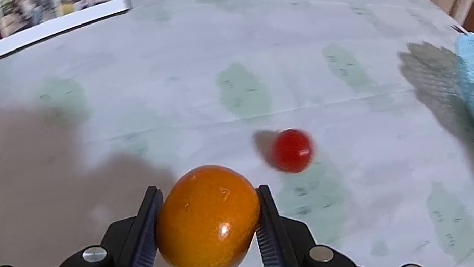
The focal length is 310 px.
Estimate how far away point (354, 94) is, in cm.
27.2
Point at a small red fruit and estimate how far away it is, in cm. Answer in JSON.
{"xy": [291, 147], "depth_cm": 19.8}
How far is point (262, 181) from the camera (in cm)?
20.3
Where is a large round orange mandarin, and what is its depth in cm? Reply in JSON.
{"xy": [209, 216], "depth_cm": 9.4}
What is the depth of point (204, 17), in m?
0.344
